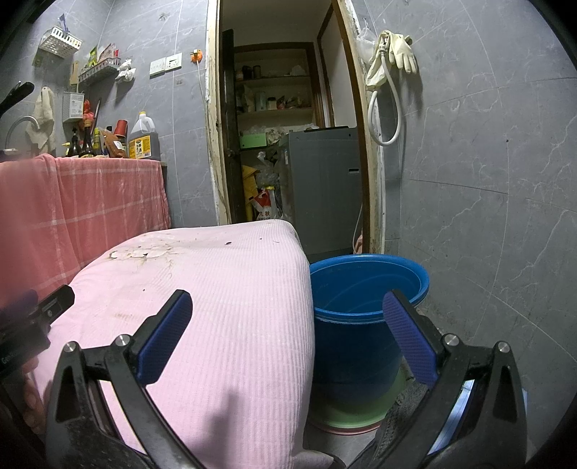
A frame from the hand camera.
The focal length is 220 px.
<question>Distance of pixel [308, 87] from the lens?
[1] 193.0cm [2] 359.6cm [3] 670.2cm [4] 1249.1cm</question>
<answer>1</answer>
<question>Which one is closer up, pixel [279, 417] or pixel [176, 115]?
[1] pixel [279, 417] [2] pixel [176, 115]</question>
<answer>1</answer>
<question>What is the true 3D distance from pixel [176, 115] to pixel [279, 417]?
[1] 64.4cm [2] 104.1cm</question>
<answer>2</answer>
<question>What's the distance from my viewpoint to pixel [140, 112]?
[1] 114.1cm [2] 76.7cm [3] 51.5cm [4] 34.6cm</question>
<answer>2</answer>
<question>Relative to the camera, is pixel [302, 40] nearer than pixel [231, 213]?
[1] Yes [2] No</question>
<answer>2</answer>
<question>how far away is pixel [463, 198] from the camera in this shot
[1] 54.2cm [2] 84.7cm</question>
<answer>1</answer>
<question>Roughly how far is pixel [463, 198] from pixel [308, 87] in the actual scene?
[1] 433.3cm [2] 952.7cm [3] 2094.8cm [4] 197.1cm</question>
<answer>4</answer>
